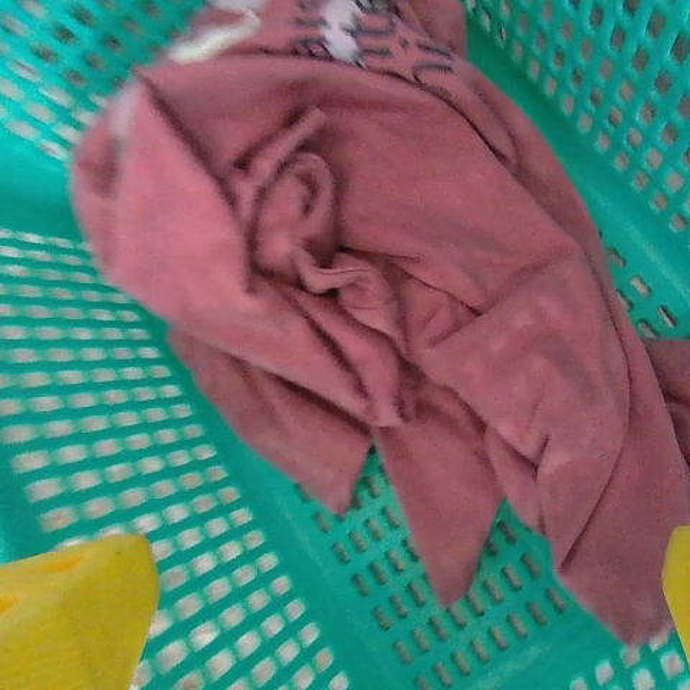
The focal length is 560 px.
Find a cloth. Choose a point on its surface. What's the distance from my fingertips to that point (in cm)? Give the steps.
Where the fingertips would meet: pixel (410, 558), depth ≈ 9.3 cm
Cloth: pixel (362, 245), depth ≈ 20.2 cm
Ahead = object depth − fingertip depth = 20.2 − 9.3 = 10.9 cm
Right of the fingertips ≈ -1.6 cm
Down from the fingertips ≈ -7.2 cm
Straight-line distance = √(ahead² + right² + down²) = √(10.9² + (-1.6)² + (-7.2)²) = 13.2 cm
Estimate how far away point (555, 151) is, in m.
0.230
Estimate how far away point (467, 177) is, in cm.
19.8
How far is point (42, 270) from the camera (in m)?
0.230
